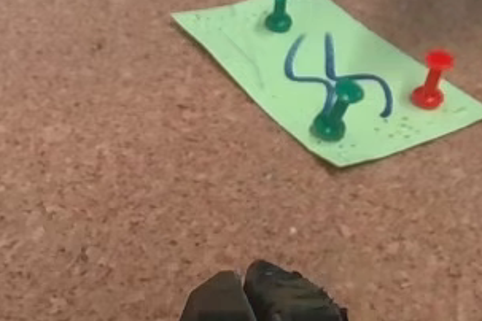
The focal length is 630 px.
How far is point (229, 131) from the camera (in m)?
0.142
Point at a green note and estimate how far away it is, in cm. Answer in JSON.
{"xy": [233, 30], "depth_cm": 17.2}
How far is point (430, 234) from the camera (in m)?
0.124
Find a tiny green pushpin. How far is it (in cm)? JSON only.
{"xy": [279, 23], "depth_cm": 17.5}
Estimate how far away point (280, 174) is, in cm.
13.4
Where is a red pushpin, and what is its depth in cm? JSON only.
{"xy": [427, 97], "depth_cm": 15.4}
